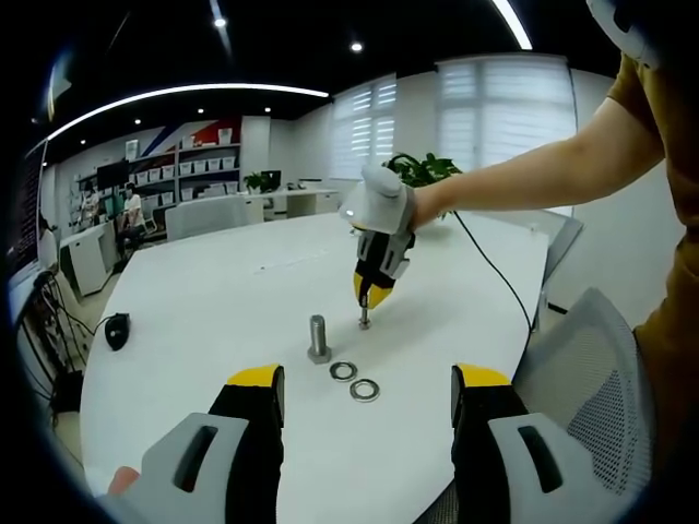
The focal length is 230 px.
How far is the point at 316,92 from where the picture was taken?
321.2 centimetres

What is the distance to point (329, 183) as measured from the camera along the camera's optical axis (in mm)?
3883

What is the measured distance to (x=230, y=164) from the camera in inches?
135.08

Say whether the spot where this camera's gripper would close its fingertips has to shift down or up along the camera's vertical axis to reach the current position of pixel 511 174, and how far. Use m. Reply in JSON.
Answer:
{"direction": "up", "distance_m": 0.180}

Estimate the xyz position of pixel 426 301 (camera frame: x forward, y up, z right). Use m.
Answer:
(0.465, -0.070, 0.139)

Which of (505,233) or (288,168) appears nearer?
(505,233)

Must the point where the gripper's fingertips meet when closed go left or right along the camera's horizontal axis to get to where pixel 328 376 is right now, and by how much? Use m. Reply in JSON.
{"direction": "left", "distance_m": 0.044}

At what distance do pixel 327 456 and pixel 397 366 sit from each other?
160 millimetres

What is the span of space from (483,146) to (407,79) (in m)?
1.47

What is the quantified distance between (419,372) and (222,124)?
4.76m

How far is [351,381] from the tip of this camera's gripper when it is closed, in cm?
17.5

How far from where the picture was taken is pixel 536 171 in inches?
8.28

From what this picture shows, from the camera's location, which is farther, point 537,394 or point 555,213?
point 555,213

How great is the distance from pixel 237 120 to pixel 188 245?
4071 millimetres

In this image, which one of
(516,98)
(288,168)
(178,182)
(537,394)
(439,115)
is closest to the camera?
(537,394)

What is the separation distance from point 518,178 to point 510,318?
1.015ft

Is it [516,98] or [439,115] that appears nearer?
[516,98]

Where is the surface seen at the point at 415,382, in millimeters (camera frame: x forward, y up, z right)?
(268, -148, 72)

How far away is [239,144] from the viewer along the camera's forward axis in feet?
11.19

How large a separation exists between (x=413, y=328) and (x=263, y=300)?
0.29 metres

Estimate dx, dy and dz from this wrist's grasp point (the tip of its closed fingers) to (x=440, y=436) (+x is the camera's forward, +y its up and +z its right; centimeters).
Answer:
(7.6, -12.3, 8.4)

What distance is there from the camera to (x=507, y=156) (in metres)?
1.74

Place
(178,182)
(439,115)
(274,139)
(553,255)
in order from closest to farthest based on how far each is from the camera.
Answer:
(553,255)
(439,115)
(178,182)
(274,139)

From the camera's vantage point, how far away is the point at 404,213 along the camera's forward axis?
0.26 m

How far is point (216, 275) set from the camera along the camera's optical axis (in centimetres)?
51.8

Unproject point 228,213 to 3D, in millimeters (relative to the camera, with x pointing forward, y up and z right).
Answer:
(1049, 288, -687)

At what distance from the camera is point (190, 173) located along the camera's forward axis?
2.88 meters
